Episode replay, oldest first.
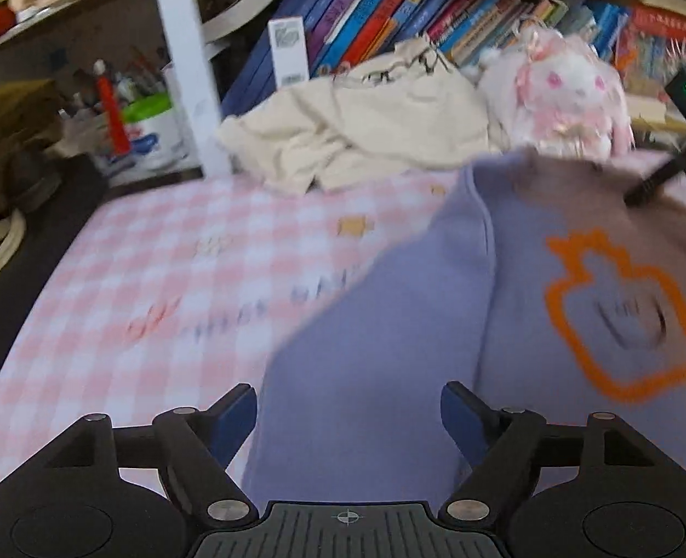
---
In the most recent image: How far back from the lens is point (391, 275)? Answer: 30.2 cm
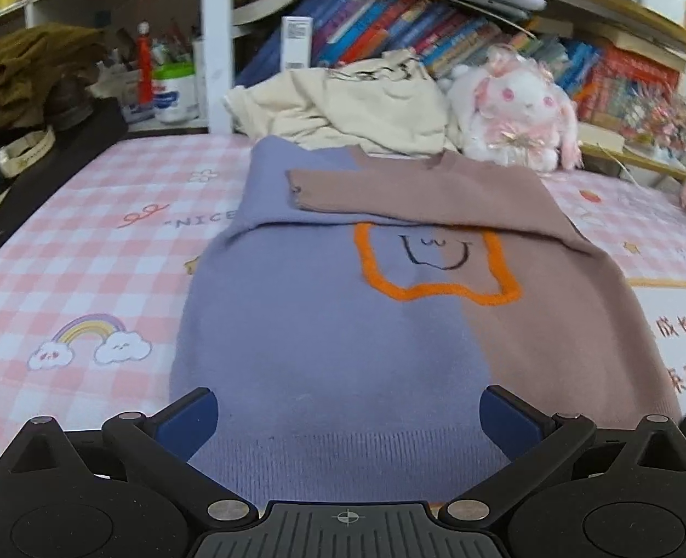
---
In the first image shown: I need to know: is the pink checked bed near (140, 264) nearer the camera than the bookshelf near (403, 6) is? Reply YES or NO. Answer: YES
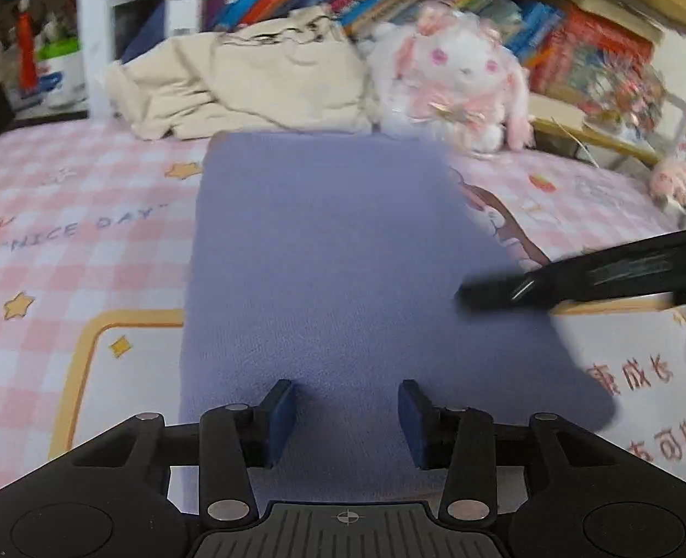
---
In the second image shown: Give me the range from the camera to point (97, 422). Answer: 20.8 cm
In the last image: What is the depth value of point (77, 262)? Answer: 25.3 cm
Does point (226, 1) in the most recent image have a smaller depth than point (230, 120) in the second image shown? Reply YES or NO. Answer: YES
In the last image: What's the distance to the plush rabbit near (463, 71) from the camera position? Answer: 40.1 cm
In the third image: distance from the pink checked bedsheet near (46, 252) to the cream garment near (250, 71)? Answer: 30.8 cm
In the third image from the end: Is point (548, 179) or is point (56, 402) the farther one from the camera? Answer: point (548, 179)
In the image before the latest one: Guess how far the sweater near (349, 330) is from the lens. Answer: 27.5 cm
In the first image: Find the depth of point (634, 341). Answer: 23.9 cm
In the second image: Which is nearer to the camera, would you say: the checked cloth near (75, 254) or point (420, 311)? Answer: point (420, 311)
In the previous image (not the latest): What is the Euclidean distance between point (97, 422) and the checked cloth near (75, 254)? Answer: 20.6 cm
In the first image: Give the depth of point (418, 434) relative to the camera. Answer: 21.6 cm
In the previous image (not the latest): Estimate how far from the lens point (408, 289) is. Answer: 31.1 cm
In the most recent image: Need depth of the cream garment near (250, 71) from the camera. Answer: 43.2 cm
